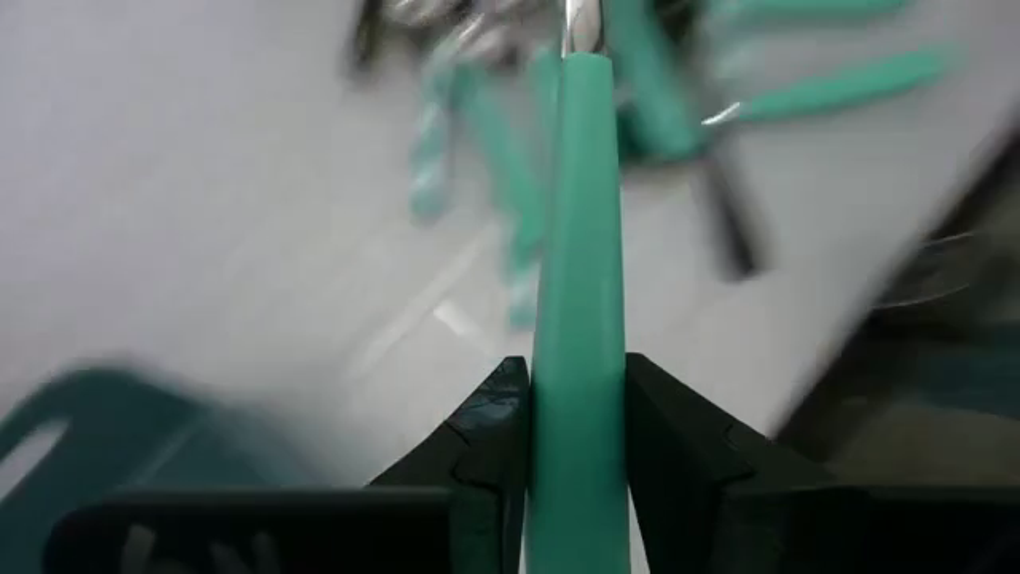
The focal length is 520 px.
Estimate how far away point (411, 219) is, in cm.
27.9
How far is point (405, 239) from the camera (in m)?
0.276
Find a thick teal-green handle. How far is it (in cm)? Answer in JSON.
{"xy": [579, 536], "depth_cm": 8.4}
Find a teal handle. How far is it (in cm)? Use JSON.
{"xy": [858, 85], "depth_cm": 27.0}
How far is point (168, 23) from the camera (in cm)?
31.0
